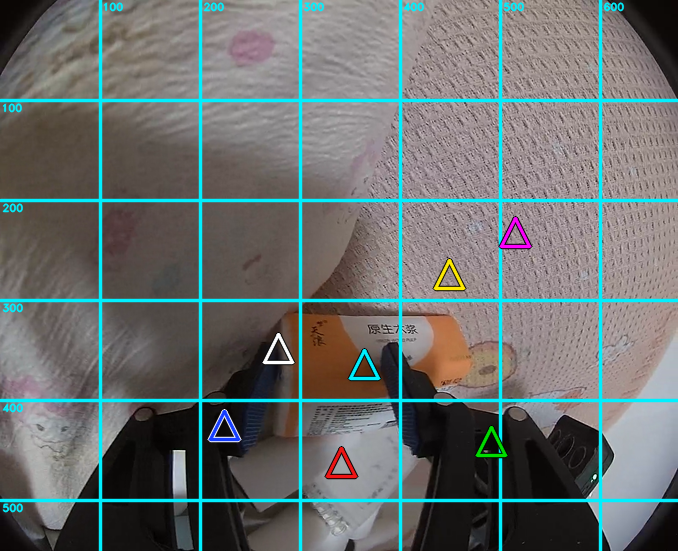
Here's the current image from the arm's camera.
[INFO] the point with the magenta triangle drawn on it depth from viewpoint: 11.0 centimetres
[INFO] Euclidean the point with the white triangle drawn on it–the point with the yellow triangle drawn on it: 9.8 centimetres
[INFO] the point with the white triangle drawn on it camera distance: 11.3 centimetres
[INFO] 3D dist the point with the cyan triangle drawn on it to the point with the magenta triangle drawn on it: 10.2 centimetres
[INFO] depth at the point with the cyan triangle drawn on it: 11.4 centimetres
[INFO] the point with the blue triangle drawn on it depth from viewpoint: 6.5 centimetres
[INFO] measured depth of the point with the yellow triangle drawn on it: 13.6 centimetres
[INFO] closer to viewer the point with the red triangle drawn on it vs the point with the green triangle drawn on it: the point with the green triangle drawn on it
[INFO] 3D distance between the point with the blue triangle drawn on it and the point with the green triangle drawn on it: 8.5 centimetres
